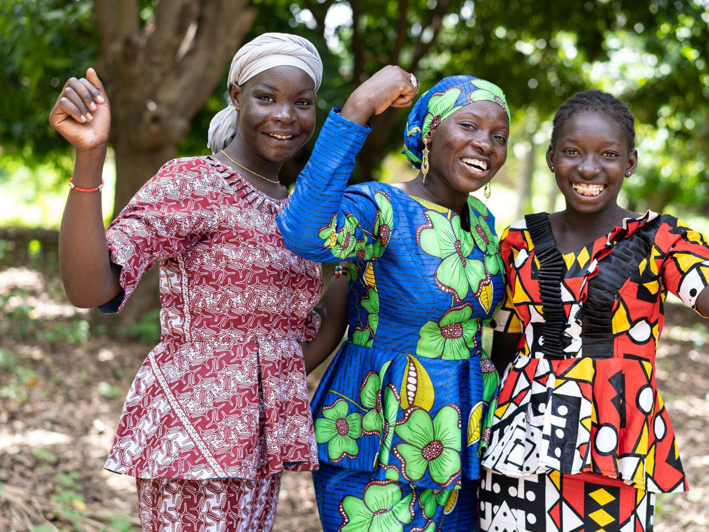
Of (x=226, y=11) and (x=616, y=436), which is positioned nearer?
(x=616, y=436)

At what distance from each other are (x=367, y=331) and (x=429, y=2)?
9.11m

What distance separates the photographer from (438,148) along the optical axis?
264 cm

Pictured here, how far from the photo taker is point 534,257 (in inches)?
103

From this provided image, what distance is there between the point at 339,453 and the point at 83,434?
11.5 feet

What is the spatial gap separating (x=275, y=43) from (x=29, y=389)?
15.6ft

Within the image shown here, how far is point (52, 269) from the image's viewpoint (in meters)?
11.0

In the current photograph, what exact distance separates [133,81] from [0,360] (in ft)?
8.10

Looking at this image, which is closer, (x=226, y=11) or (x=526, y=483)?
(x=526, y=483)

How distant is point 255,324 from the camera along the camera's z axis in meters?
2.48

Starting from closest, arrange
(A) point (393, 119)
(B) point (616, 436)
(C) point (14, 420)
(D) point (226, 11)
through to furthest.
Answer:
(B) point (616, 436) < (C) point (14, 420) < (D) point (226, 11) < (A) point (393, 119)

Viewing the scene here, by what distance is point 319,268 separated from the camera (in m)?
2.62

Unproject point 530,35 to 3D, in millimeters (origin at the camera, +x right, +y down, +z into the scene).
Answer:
(2278, -2984, 10694)

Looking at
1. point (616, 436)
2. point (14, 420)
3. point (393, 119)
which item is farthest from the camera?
point (393, 119)

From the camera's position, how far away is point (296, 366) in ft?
8.47

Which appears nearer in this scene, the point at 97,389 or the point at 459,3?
the point at 97,389

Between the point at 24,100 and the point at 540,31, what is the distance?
260 inches

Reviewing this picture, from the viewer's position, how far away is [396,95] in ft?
7.78

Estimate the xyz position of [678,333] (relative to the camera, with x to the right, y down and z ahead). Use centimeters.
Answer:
(406, 85, 1031)

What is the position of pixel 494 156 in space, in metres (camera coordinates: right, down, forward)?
(0.44, -0.34, 2.60)

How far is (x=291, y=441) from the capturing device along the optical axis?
250cm

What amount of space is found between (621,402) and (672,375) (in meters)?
6.30

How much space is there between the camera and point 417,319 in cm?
259
